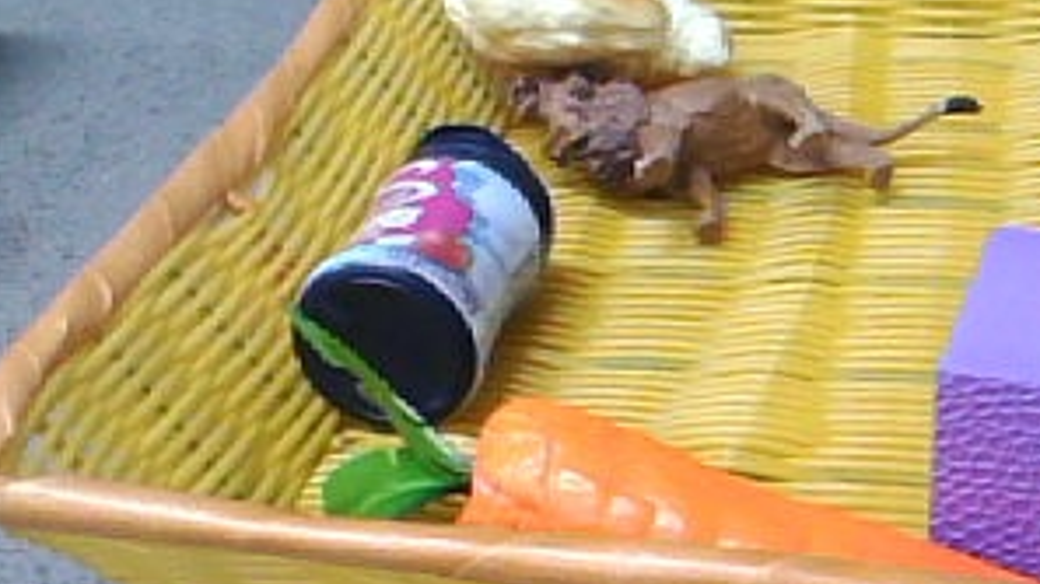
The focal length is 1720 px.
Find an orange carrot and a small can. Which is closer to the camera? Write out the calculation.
Orange carrot: at (555, 466), depth ≈ 34.4 cm
Small can: at (453, 246), depth ≈ 41.6 cm
Depths: 34.4 < 41.6
Closer to the camera: orange carrot
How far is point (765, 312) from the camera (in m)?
0.466
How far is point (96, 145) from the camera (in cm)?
59.5
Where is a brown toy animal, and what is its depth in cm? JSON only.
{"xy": [646, 141], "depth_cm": 49.4}
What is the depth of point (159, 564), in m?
0.319
